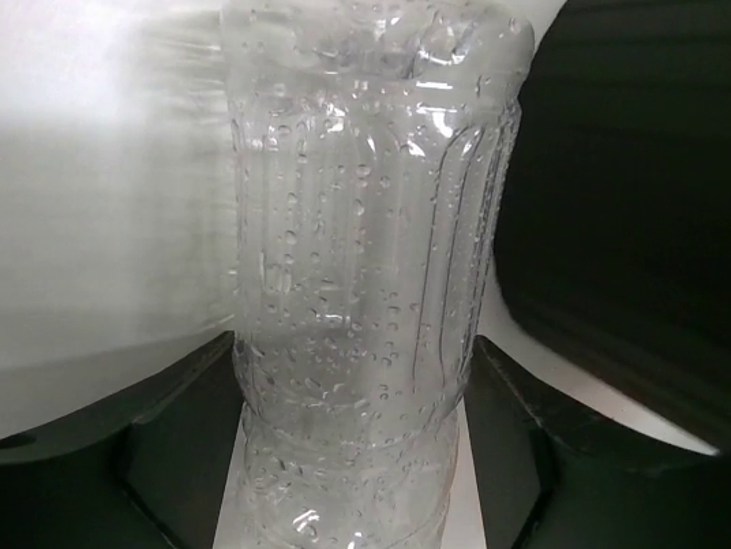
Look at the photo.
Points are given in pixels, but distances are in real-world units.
The estimated distance from point x=558, y=507 to point x=34, y=101 is 11.7cm.
From the camera's viewpoint, the farther of point x=558, y=507 and point x=176, y=449 is point x=176, y=449.
Along the camera's viewing axis, point x=162, y=355 is 13.9cm out.
